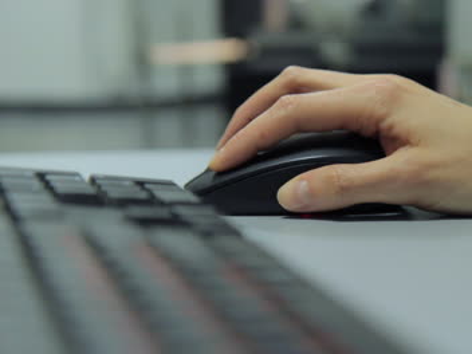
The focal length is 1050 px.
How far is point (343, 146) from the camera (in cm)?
55.0
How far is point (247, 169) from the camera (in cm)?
54.0
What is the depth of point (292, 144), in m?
0.556
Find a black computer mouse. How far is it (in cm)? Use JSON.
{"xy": [282, 169], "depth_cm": 53.7}
